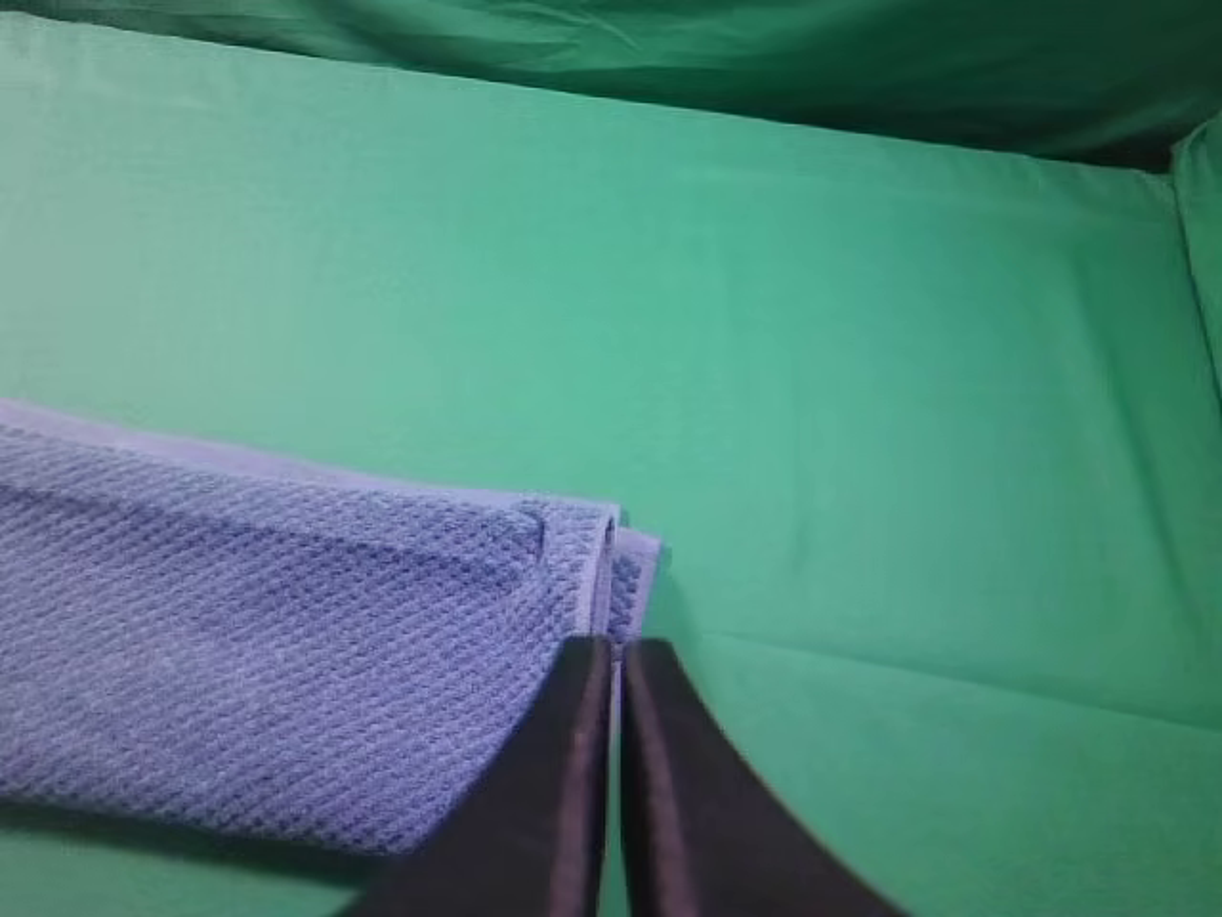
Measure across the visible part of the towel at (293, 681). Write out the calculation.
Actual size: about 18.2 cm
Endpoints: (267, 835), (330, 468)
Size in pixels = sqrt((330 - 267)^2 + (835 - 468)^2) = 372 px
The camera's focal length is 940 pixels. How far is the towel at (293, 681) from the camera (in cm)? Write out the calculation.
Distance = focal length * actual size / size in pixels = 940 * 18.2 / 372 = 46.0 cm
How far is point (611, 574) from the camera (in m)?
0.49
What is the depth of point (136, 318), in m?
0.58
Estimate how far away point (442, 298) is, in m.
0.58
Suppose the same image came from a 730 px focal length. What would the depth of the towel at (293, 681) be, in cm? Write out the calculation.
Distance = focal length * actual size / size in pixels = 730 * 18.2 / 372 = 35.7 cm
